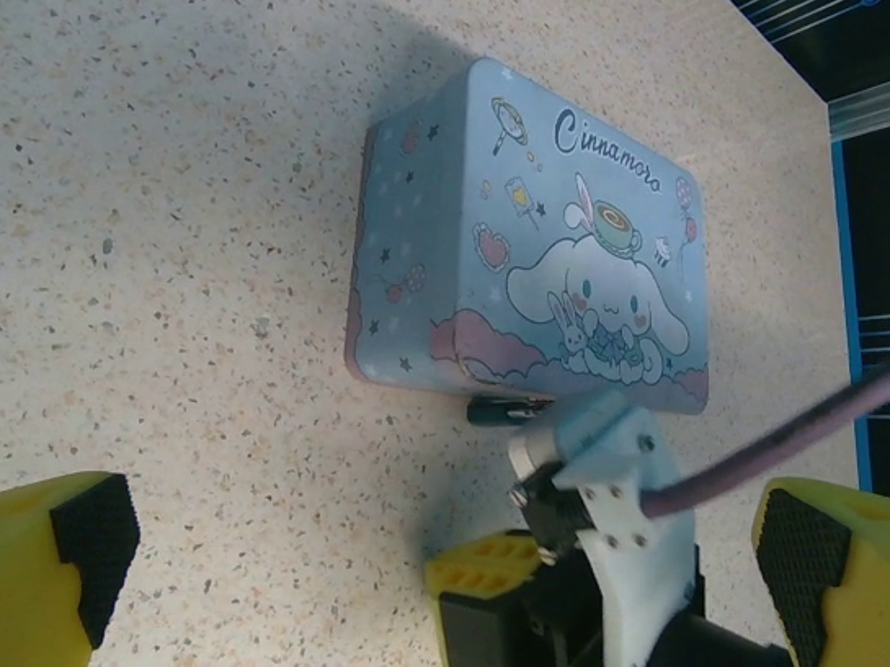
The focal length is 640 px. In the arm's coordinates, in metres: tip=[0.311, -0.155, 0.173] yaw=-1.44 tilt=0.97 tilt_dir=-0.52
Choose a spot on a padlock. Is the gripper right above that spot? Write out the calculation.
Padlock: pixel (505, 409)
Going straight down, the gripper lands at: (121, 461)
Offset right in the image ≈ 0.157 m
Offset up in the image ≈ 0.022 m
Image right, in the arm's axes = (cos(yaw), sin(yaw)) = (cos(-1.44), sin(-1.44)) = (0.130, -0.991)
Image up, in the arm's axes = (-sin(yaw), cos(yaw)) = (0.991, 0.130)
Move = offset right × image right + offset up × image up = 0.157 × (0.130, -0.991) + 0.022 × (0.991, 0.130) = (0.042, -0.153) m
Goal = tip + move = (0.311, -0.155) + (0.042, -0.153) = (0.353, -0.308) m
Distance to move = √(0.042² + (-0.153)²) = 0.159 m
Lined up (within 0.02 m)? 0.159 ≥ 0.02, so no
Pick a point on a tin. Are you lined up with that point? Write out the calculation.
Tin: pixel (562, 259)
Going straight down, the gripper lands at: (121, 461)
Offset right in the image ≈ 0.140 m
Offset up in the image ≈ 0.079 m
Image right, in the arm's axes = (cos(yaw), sin(yaw)) = (cos(-1.44), sin(-1.44)) = (0.130, -0.991)
Image up, in the arm's axes = (-sin(yaw), cos(yaw)) = (0.991, 0.130)
Move = offset right × image right + offset up × image up = 0.140 × (0.130, -0.991) + 0.079 × (0.991, 0.130) = (0.096, -0.128) m
Goal = tip + move = (0.311, -0.155) + (0.096, -0.128) = (0.407, -0.283) m
Distance to move = √(0.096² + (-0.128)²) = 0.160 m
Lined up (within 0.02 m)? 0.160 ≥ 0.02, so no
